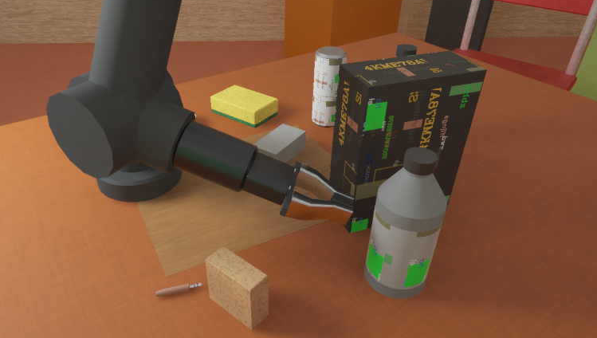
How much is the distance from the box at [400, 121] to the can at [326, 84]?
Answer:
0.279 m.
How far from the camera would you say the block at [282, 143] is?
Answer:
0.687 m.
Between the plug at [176, 289] and the block at [282, 143], how far is it?
Answer:
0.296 m.
Please compare the can at [326, 84] and the plug at [176, 289] and say which is nearer to the camera.
Answer:
The plug.
checking depth order, the box at [400, 121] or point [97, 45] nearer the camera?
Answer:
Point [97, 45].
From this vantage point, how far off is point [250, 114]?
Answer:
0.777 m.
